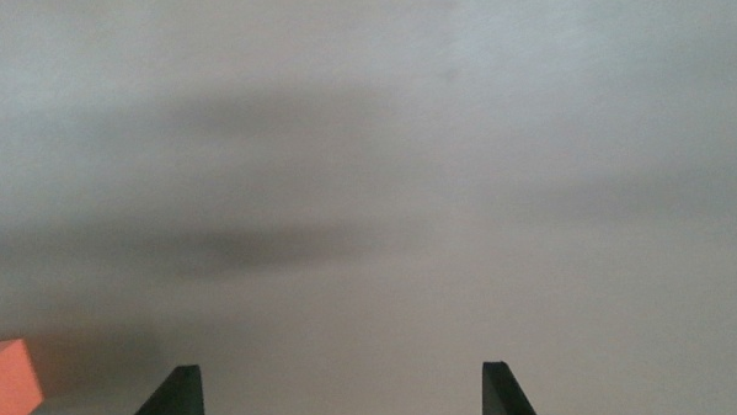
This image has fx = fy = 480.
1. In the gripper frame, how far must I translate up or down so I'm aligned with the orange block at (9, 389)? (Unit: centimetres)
The up/down move of the end effector in its own frame that lines it up with the orange block at (9, 389) is 11.6 centimetres down.
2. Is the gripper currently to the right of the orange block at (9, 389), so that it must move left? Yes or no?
Yes
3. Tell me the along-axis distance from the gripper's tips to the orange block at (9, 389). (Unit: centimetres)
The forward distance from the fingertips along the gripper's pointing direction to the orange block at (9, 389) is 20.1 centimetres.
